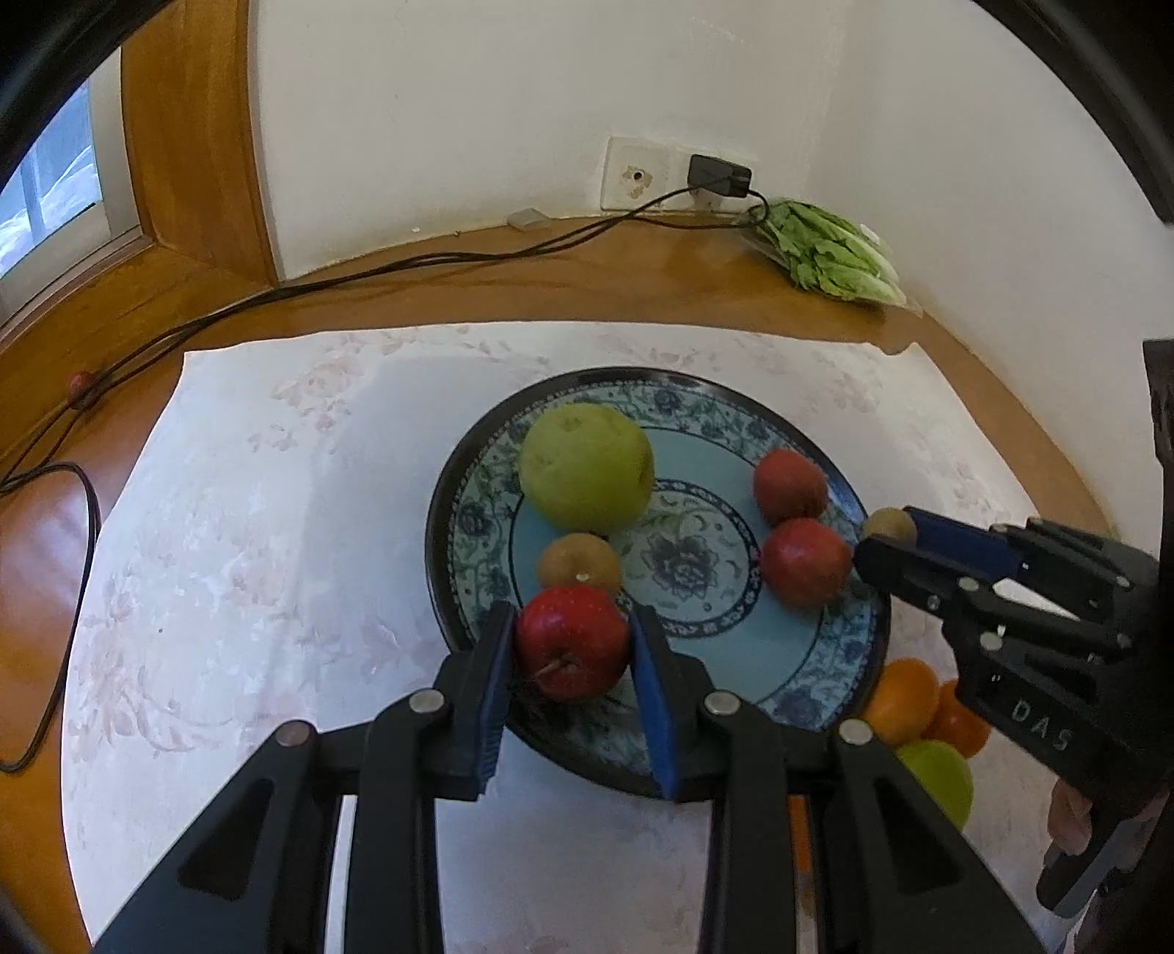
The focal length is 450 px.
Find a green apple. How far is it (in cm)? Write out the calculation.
Location: (585, 461)
Edges: (518, 462), (654, 474)
Size in pixels = √((654 − 518)² + (474 − 462)²) = 137 px
Real size ≈ 4.4 cm
Depth = focal length × real size ÷ size in pixels = 450 × 4.4 ÷ 137 = 14.5 cm
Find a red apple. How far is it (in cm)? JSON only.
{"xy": [572, 643], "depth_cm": 10.2}
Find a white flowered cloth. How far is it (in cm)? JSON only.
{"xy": [258, 591], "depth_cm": 13.1}
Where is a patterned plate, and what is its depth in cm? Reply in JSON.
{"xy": [690, 555], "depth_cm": 16.0}
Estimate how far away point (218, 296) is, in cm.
24.0
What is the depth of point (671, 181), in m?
0.413
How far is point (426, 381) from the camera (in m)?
0.210
